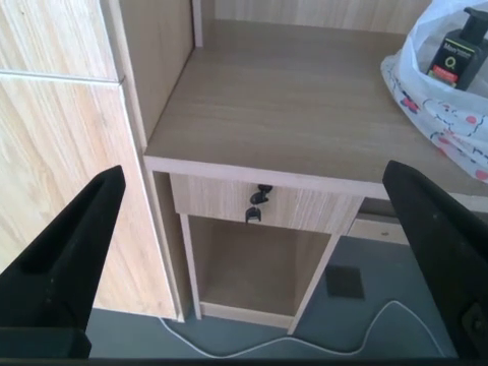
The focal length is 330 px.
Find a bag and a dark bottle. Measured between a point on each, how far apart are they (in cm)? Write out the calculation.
Bag: pixel (482, 122), depth ~ 41.9 cm
Dark bottle: pixel (464, 51), depth ~ 50.7 cm
Gap in the image plane ~ 13.6 cm
Depth gap = 50.7 - 41.9 = 8.8 cm
Distance = sqrt(gap in the image plane**2 + depth gap**2) = sqrt(13.6**2 + 8.8**2) = 16.2 cm
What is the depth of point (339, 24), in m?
0.724
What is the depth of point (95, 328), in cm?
101.0
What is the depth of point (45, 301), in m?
0.076
